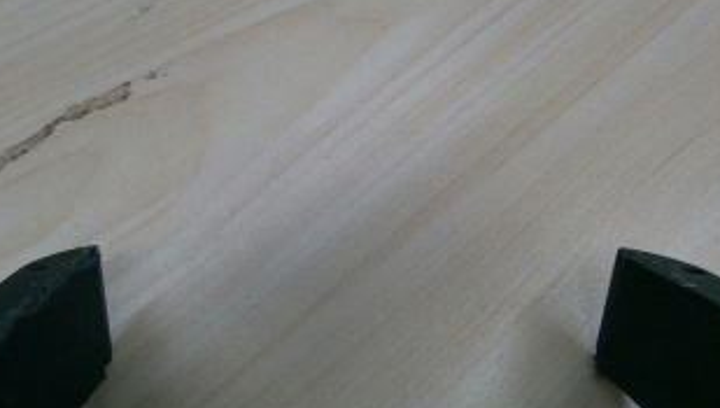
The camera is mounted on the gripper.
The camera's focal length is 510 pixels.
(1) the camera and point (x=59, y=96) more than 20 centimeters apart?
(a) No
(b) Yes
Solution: (a) No
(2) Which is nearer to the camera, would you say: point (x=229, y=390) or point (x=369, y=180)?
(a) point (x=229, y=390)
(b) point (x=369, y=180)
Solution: (a) point (x=229, y=390)
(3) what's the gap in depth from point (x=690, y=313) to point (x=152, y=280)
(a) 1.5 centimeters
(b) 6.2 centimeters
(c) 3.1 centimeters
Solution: (c) 3.1 centimeters
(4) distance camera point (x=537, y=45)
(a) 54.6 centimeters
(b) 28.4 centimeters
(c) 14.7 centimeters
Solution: (c) 14.7 centimeters
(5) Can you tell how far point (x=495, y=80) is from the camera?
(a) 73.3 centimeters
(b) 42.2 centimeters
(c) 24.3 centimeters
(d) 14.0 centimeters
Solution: (d) 14.0 centimeters
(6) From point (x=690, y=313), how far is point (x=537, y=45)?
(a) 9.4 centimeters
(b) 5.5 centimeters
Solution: (a) 9.4 centimeters
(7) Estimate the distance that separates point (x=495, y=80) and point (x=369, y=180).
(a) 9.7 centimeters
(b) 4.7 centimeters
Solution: (b) 4.7 centimeters
